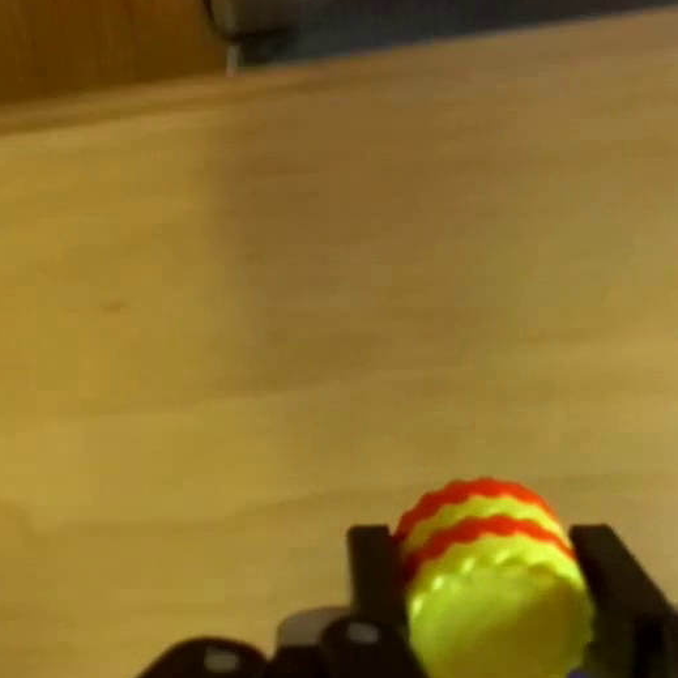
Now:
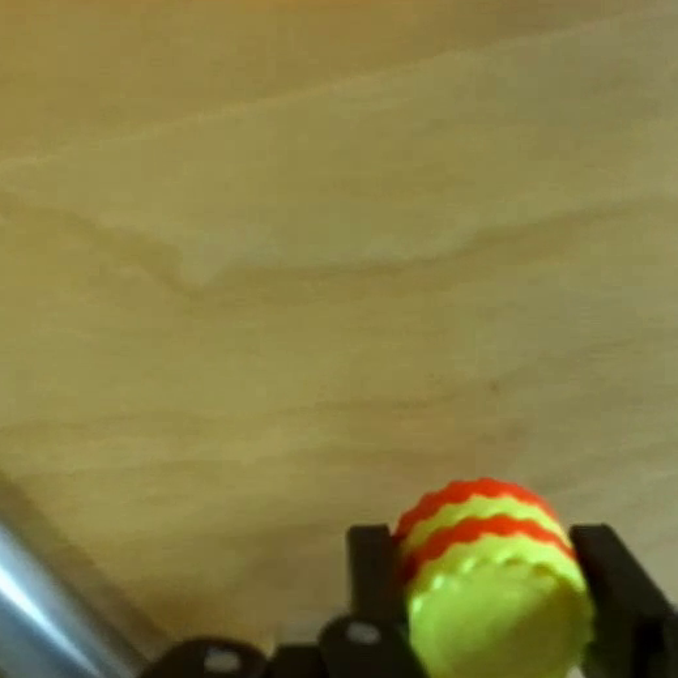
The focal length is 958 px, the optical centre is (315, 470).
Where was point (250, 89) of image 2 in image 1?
[81, 414]
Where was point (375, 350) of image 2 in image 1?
[179, 576]
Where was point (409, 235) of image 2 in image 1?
[200, 505]
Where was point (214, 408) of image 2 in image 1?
[59, 612]
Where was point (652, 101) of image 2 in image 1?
[366, 429]
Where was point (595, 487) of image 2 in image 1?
hidden
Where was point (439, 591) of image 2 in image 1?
moved
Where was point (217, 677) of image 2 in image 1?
on the gripper
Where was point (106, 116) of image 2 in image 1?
out of view
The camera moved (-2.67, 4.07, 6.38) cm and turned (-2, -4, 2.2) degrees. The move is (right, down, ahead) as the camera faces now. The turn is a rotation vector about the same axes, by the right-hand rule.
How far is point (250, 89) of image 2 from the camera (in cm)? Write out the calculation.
Match in image 1: (81, 414)
Lens distortion: small
Corrected for the turn = (81, 414) rotated by (2, 4, -2.2) degrees = (148, 389)
Parallax in y = 389 − 89 = 300 px
Pixels from centre = 389 − 470 = -81 px
Depth = (focal length × move down − pixels from centre × move ahead) / parallax = (958 × 4.07 − (-81) × 6.38) / 300 = (3899.06 − (-516.78)) / 300 = 4415.84 / 300 = 14.7 cm
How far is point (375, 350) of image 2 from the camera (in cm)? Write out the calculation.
Match in image 1: (179, 576)
Lens distortion: small
Corrected for the turn = (179, 576) rotated by (2, 4, -2.2) degrees = (250, 545)
Parallax in y = 545 − 350 = 195 px
Pixels from centre = 545 − 470 = 75 px
Depth = (focal length × move down − pixels from centre × move ahead) / parallax = (958 × 4.07 − 75 × 6.38) / 195 = (3899.06 − 478.5) / 195 = 3420.56 / 195 = 17.5 cm
